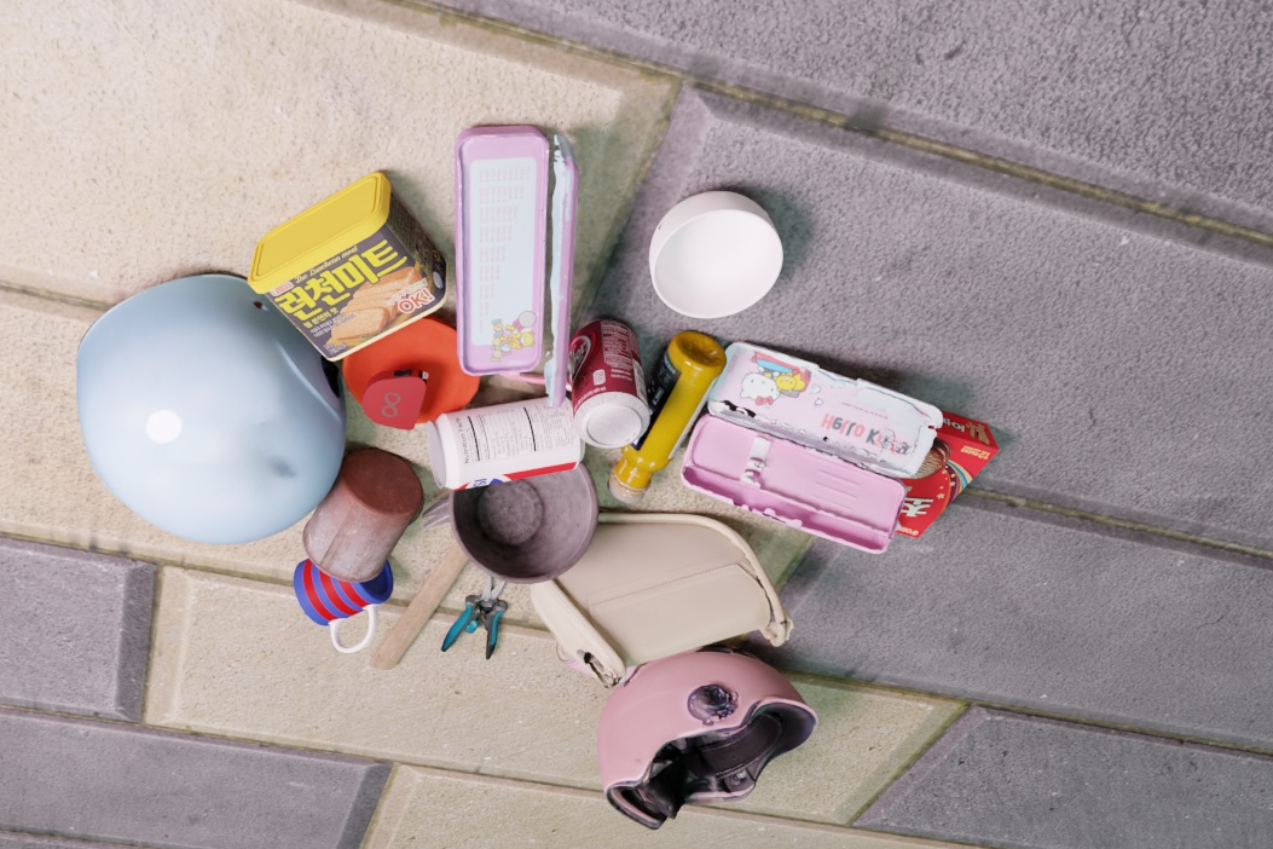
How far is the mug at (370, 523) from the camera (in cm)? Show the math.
Opposite edges: (398, 455), (329, 575)
Real size ≈ 13.7 cm
Apparent size = √((398 - 329)² + (575 - 455)²) = 138 px
Focal length ≈ 1110 px
Distance from the camera = focal length · real size / apparent size = 1110 · 13.7 / 138 = 110.2 cm
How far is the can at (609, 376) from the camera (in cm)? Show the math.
Opposite edges: (596, 319), (618, 449)
Real size ≈ 11.4 cm
Apparent size = √((618 - 596)² + (449 - 319)²) = 132 px
Distance from the camera = focal length · real size / apparent size = 1110 · 11.4 / 132 = 95.9 cm
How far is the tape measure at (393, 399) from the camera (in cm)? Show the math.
Opposite edges: (359, 398), (424, 398)
Real size ≈ 5.7 cm
Apparent size = 424 - 359 = 65 px
Distance from the camera = focal length · real size / apparent size = 1110 · 5.7 / 65 = 97.3 cm
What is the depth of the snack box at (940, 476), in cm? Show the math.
Opposite edges: (978, 420), (906, 536)
Real size ≈ 13.3 cm
Apparent size = √((978 - 906)² + (536 - 420)²) = 137 px
Distance from the camera = focal length · real size / apparent size = 1110 · 13.3 / 137 = 107.8 cm
